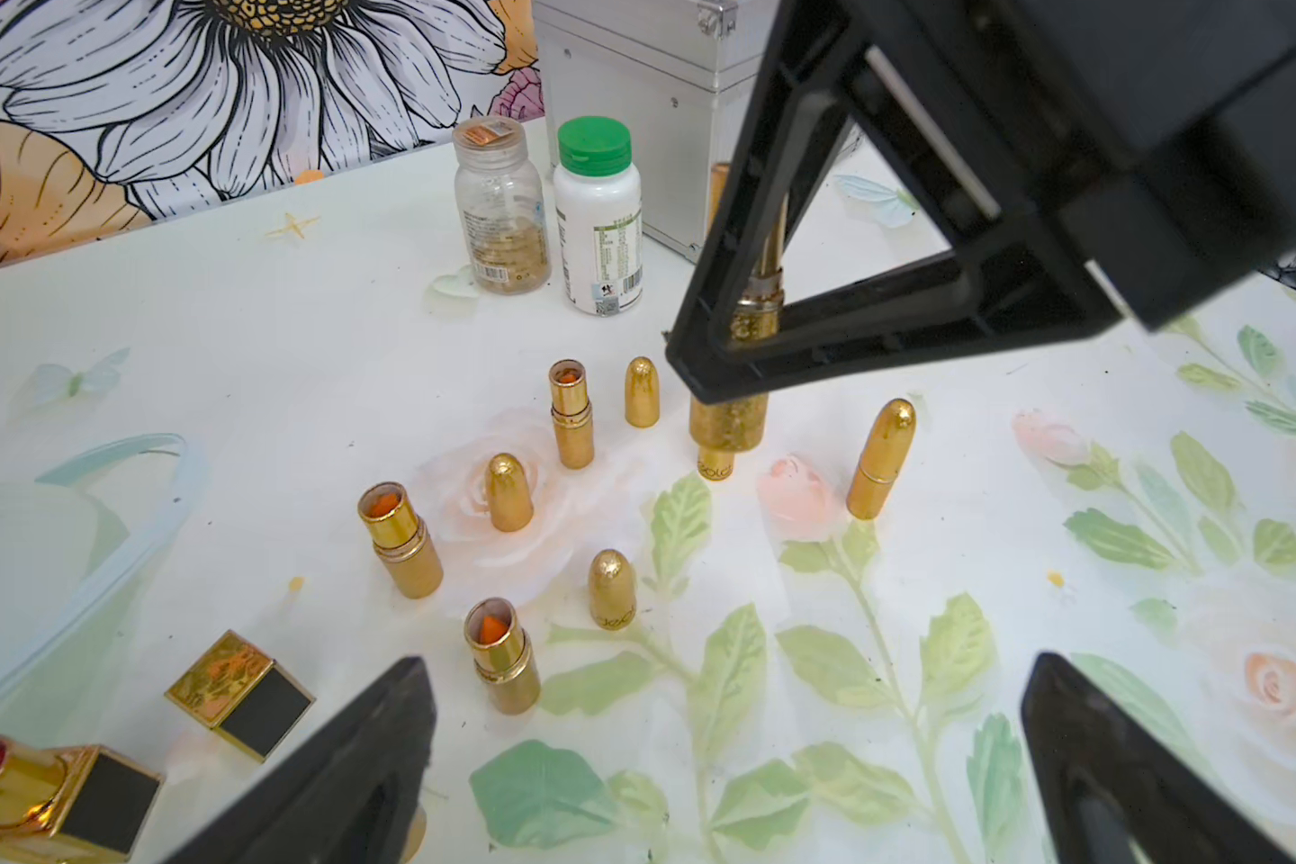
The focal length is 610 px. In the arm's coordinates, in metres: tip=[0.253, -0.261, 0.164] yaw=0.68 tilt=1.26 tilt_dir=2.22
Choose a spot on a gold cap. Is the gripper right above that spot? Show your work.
Gold cap: at (613, 572)
Where the gripper would land: (691, 863)
Offset right in the picture: about -0.037 m
Offset up in the picture: about 0.083 m
Picture right, in the arm's axes = (cos(yaw), sin(yaw)) = (cos(0.68), sin(0.68)) = (0.778, 0.629)
Picture up, in the arm's axes = (-sin(yaw), cos(yaw)) = (-0.629, 0.778)
Move = offset right * picture right + offset up * picture up = -0.037 * (0.778, 0.629) + 0.083 * (-0.629, 0.778) = (-0.081, 0.041) m
Target = tip + move = (0.253, -0.261) + (-0.081, 0.041) = (0.172, -0.220) m
Length of the move = sqrt((-0.081)^2 + 0.041^2) = 0.091 m
Lined up (within 0.02 m)? 0.091 >= 0.02, so no
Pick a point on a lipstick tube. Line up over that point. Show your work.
Lipstick tube: at (55, 805)
Where the gripper would land: (691, 863)
Offset right in the picture: about -0.188 m
Offset up in the picture: about 0.006 m
Picture right, in the arm's axes = (cos(yaw), sin(yaw)) = (cos(0.68), sin(0.68)) = (0.778, 0.629)
Picture up, in the arm's axes = (-sin(yaw), cos(yaw)) = (-0.629, 0.778)
Move = offset right * picture right + offset up * picture up = -0.188 * (0.778, 0.629) + 0.006 * (-0.629, 0.778) = (-0.150, -0.114) m
Target = tip + move = (0.253, -0.261) + (-0.150, -0.114) = (0.103, -0.375) m
Length of the move = sqrt((-0.150)^2 + (-0.114)^2) = 0.188 m
Lined up to begin with (within 0.02 m)? 0.188 >= 0.02, so no
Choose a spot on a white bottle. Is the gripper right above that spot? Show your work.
White bottle: at (595, 182)
Where the gripper would land: (691, 863)
Offset right in the picture: about -0.072 m
Offset up in the picture: about 0.272 m
Picture right, in the arm's axes = (cos(yaw), sin(yaw)) = (cos(0.68), sin(0.68)) = (0.778, 0.629)
Picture up, in the arm's axes = (-sin(yaw), cos(yaw)) = (-0.629, 0.778)
Move = offset right * picture right + offset up * picture up = -0.072 * (0.778, 0.629) + 0.272 * (-0.629, 0.778) = (-0.227, 0.166) m
Target = tip + move = (0.253, -0.261) + (-0.227, 0.166) = (0.026, -0.095) m
Length of the move = sqrt((-0.227)^2 + 0.166^2) = 0.281 m
Lined up (within 0.02 m)? 0.281 >= 0.02, so no
